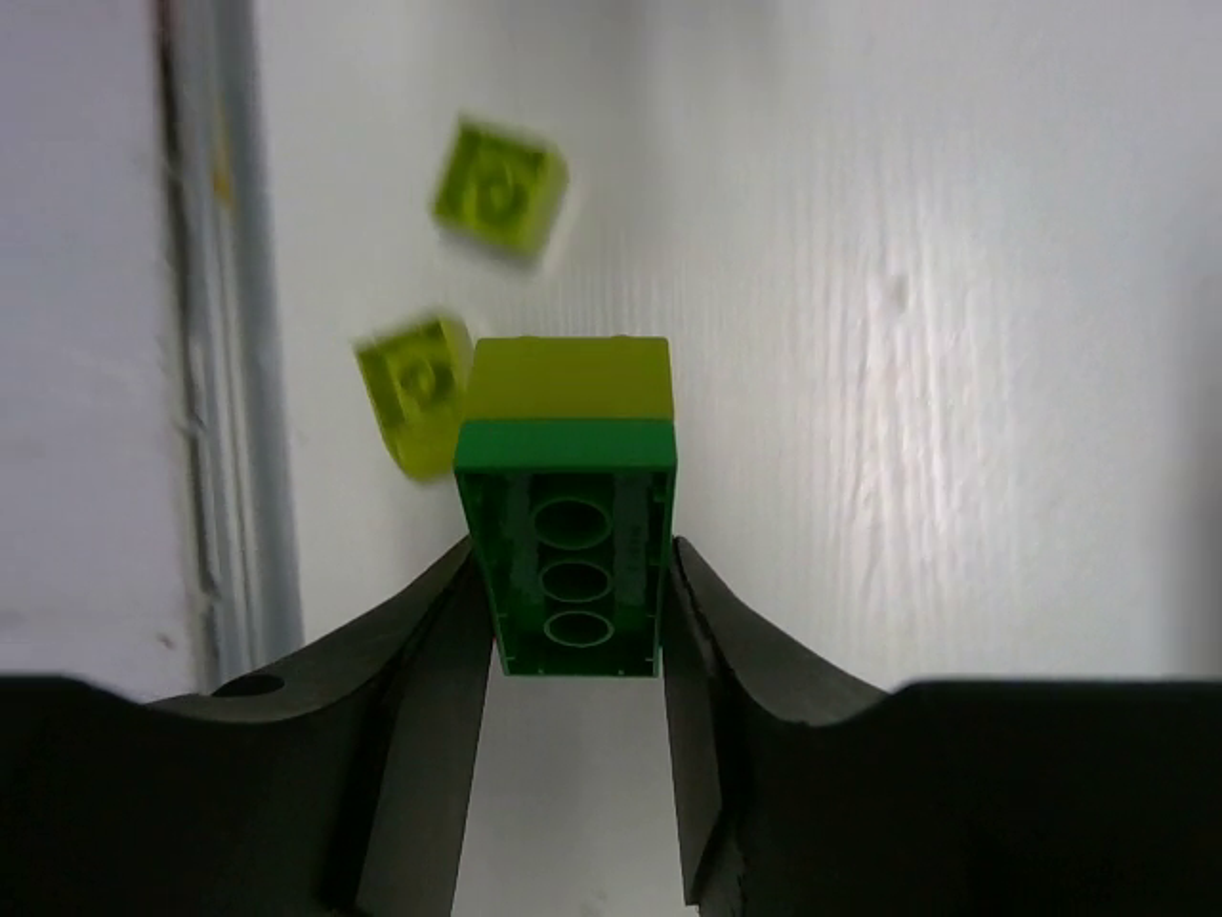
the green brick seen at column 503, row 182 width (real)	3.5 cm.
